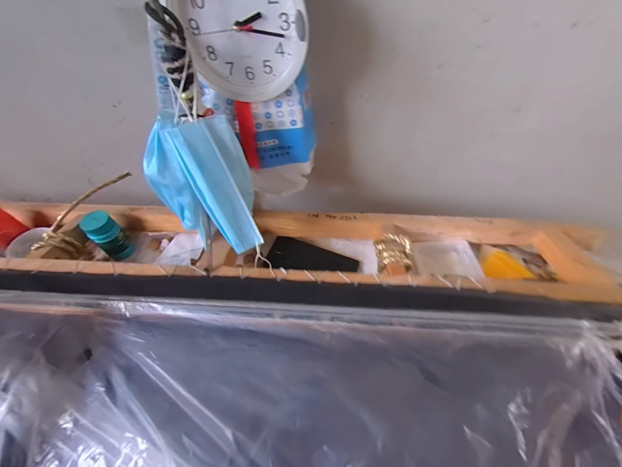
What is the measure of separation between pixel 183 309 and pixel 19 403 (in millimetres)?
212

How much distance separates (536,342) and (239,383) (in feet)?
1.370

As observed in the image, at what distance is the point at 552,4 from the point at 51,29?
1.867ft

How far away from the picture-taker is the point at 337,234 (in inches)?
19.98

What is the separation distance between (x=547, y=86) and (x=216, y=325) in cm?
64.9

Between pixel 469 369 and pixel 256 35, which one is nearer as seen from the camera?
pixel 256 35

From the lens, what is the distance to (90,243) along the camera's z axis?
0.488m

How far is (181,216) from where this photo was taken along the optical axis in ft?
1.310

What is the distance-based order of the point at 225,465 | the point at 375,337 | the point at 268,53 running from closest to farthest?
the point at 225,465 → the point at 268,53 → the point at 375,337

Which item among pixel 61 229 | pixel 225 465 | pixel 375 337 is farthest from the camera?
pixel 61 229

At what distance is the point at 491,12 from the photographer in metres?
0.357

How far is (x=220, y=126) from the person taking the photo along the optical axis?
32.8cm

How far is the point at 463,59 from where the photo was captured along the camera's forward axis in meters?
0.399

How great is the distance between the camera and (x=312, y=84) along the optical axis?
0.416 metres

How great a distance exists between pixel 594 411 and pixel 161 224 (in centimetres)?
69.7

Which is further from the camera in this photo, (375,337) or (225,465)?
(375,337)

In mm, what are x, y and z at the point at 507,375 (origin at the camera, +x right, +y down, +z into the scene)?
(249, 181, 340)

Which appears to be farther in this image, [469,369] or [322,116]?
[322,116]

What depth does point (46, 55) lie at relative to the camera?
0.735 ft

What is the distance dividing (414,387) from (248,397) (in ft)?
0.677

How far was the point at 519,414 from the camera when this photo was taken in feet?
1.021

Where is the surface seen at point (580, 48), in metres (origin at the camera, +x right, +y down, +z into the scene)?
(0.388, -0.266, 0.385)

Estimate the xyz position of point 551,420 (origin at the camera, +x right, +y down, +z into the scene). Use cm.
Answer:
(28.5, 22.1, 31.6)
